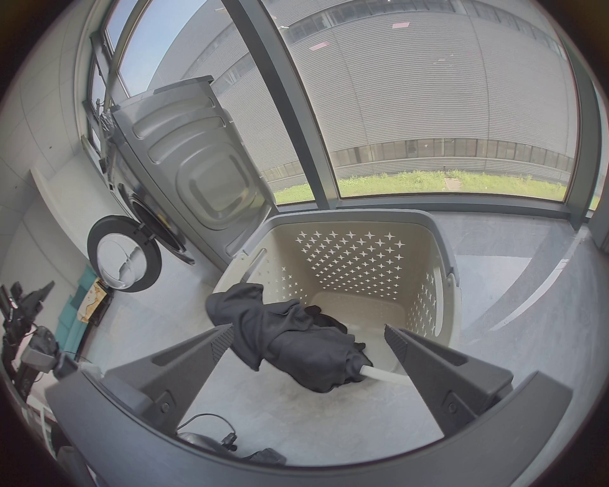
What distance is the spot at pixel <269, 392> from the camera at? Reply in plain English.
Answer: Maybe 40.4 cm.
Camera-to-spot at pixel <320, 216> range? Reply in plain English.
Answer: Roughly 34.5 cm from the viewpoint.
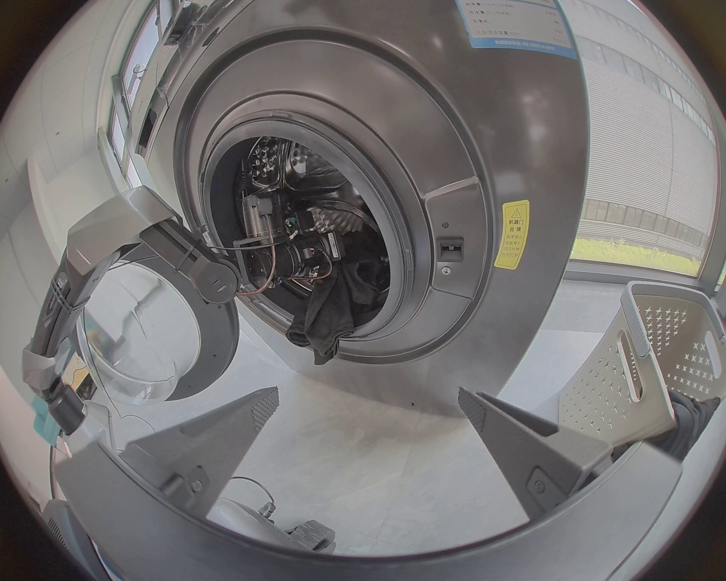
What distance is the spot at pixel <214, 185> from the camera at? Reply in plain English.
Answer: Maybe 20.2 cm.
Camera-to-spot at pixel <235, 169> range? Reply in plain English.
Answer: Roughly 21.3 cm from the viewpoint.
